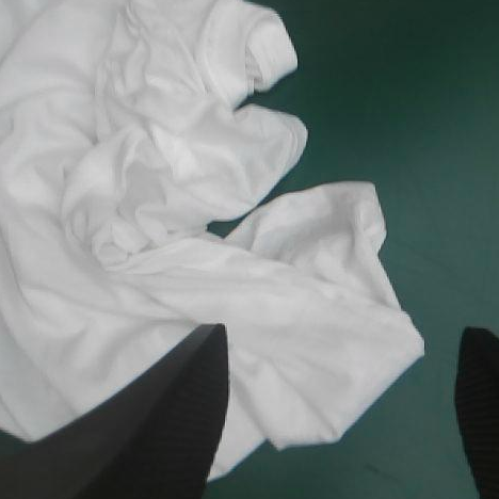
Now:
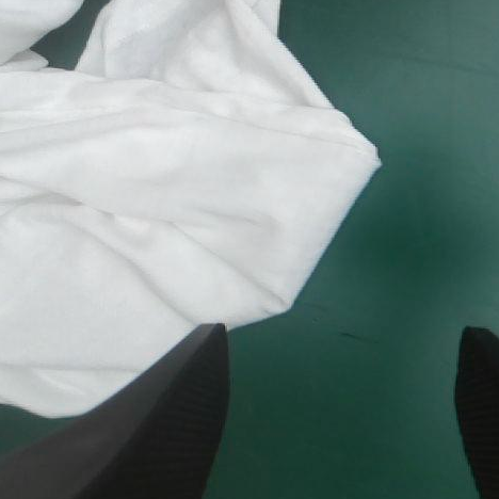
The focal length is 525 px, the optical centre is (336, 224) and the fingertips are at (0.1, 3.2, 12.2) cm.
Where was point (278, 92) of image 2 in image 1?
[369, 292]
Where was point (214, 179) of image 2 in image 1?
[313, 339]
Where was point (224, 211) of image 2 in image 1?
[316, 363]
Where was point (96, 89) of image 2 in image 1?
[248, 261]
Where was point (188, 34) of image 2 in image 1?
[318, 240]
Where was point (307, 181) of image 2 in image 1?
[376, 355]
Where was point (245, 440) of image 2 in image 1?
out of view
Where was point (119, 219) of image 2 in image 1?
[236, 349]
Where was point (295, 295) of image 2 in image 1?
[345, 431]
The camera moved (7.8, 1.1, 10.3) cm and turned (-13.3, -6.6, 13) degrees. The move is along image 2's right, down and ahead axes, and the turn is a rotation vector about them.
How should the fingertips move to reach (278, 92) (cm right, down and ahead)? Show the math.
Same point in image 1: (369, 292)
Lens distortion: small
Without the rotation = (369, 292) rotated by (13.3, 6.6, -13) degrees = (431, 154)
Shift in x = 431 - 278 = 153 px
Pixels from centre = 431 - 336 = 95 px
Depth = (focal length * move right - pixels from centre * move ahead) / shift = (525 * 7.8 - 95 * 10.3) / 153 = (4095 - 978.5) / 153 = 3116.5 / 153 = 20.4 cm
Right of the camera = (x - centre x) * depth / focal length = (278 - 336) * 20.4 / 525 = -2.3 cm
Down from the camera = (y - centre y) * depth / focal length = (92 - 224) * 20.4 / 525 = -5.1 cm
From the fingertips = (right, down, depth) - fingertips = (-2.3, -5.1, 20.4) - (0.1, 3.2, 12.2) = (-2.4, -8.3, 8.2) cm
If I closed now, would that point be between the fingertips? no
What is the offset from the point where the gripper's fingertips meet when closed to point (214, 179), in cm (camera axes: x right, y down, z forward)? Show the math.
Same point in image 1: (313, 339)
Lens distortion: small
Without the rotation = (313, 339) rotated by (13.3, 6.6, -13) degrees = (385, 212)
Shift in x = 385 - 214 = 171 px
Pixels from centre = 385 - 336 = 49 px
Depth = (focal length * move right - pixels from centre * move ahead) / shift = (525 * 7.8 - 49 * 10.3) / 171 = (4095 - 504.7) / 171 = 3590.3 / 171 = 21.0 cm
Right of the camera = (x - centre x) * depth / focal length = (214 - 336) * 21.0 / 525 = -4.9 cm
Down from the camera = (y - centre y) * depth / focal length = (179 - 224) * 21.0 / 525 = -1.8 cm
From the fingertips = (right, down, depth) - fingertips = (-4.9, -1.8, 21.0) - (0.1, 3.2, 12.2) = (-5.0, -5.0, 8.8) cm
If I closed now, would that point be between the fingertips? no
